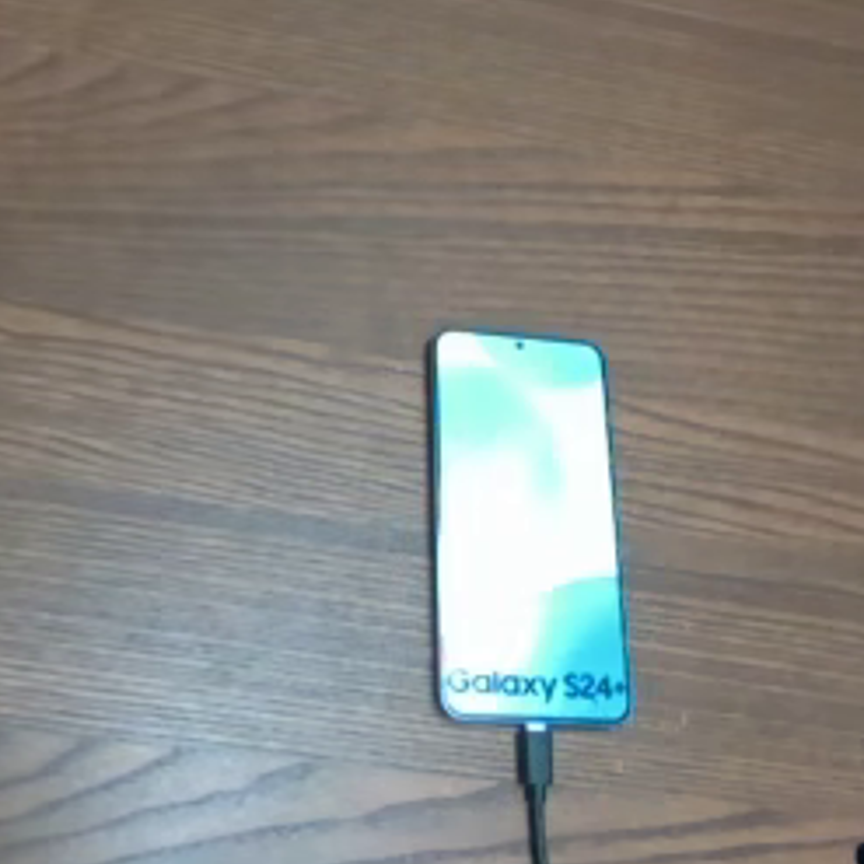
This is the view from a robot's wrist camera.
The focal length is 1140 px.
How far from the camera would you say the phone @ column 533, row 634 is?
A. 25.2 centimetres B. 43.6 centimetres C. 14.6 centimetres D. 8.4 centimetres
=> B
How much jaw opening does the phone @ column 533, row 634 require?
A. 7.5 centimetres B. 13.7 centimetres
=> A
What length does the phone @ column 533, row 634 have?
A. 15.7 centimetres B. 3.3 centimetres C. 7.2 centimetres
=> A
